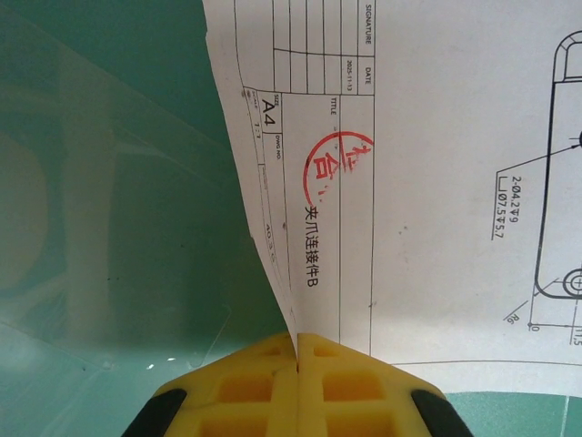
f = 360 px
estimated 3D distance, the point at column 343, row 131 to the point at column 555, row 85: 0.05 meters.
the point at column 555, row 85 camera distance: 0.09 meters.
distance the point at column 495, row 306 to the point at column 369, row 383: 0.05 meters.
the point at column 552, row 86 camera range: 0.09 meters.
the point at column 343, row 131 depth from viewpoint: 0.09 meters.
